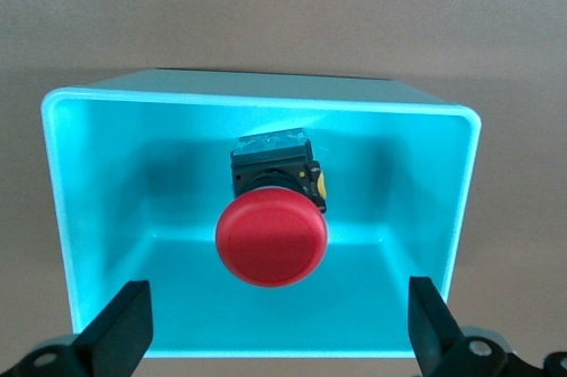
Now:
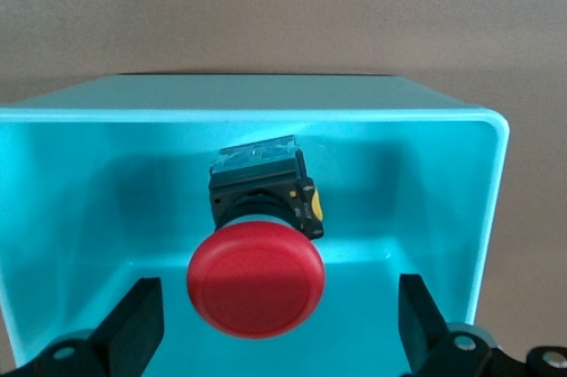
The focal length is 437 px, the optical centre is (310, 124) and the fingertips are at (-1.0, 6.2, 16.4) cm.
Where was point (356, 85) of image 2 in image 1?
[359, 86]
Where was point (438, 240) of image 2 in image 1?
[423, 222]
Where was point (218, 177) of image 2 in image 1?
[238, 158]
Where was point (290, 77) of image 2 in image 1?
[302, 77]
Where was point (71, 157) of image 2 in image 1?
[116, 135]
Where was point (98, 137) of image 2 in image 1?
[136, 120]
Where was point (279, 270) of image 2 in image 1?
[291, 228]
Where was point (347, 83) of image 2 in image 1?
[351, 84]
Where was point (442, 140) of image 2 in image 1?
[429, 135]
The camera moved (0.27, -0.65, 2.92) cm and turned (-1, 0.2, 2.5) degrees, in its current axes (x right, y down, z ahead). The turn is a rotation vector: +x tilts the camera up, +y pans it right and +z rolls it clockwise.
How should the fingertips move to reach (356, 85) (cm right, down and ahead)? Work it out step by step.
Same point in image 1: (359, 86)
Lens distortion: small
Corrected for the turn = (359, 86) rotated by (1, -0.2, -2.5) degrees = (356, 76)
Shift in y = 76 - 85 = -9 px, too small to triangulate
Estimated depth ≈ 15.7 cm
Right of the camera = (x - centre x) · depth / focal length = (356 - 310) · 15.7 / 437 = 1.7 cm
Down from the camera = (y - centre y) · depth / focal length = (85 - 124) · 15.7 / 437 = -1.4 cm
Offset = (right, down, depth) - fingertips = (1.7, -1.4, 15.7) - (-1.0, 6.2, 16.4) = (2.7, -7.6, -0.7) cm
Would closing now pinch that exact spot? no
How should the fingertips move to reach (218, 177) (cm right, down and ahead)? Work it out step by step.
Same point in image 1: (238, 158)
Lens distortion: small
Corrected for the turn = (238, 158) rotated by (1, -0.2, -2.5) degrees = (238, 153)
Shift in y = 153 - 177 = -24 px
Pixels from centre = 153 - 124 = 29 px
Depth = (focal length · move down - pixels from centre · move ahead) / shift = (437 · (-0.65) - 29 · 2.92) / (-24) = (-284.05 - 84.68) / (-24) = -368.73 / (-24) = 15.4 cm
Right of the camera = (x - centre x) · depth / focal length = (218 - 310) · 15.4 / 437 = -3.2 cm
Down from the camera = (y - centre y) · depth / focal length = (177 - 124) · 15.4 / 437 = 1.9 cm
Offset = (right, down, depth) - fingertips = (-3.2, 1.9, 15.4) - (-1.0, 6.2, 16.4) = (-2.2, -4.3, -1.0) cm
Would closing now pinch that exact spot? no
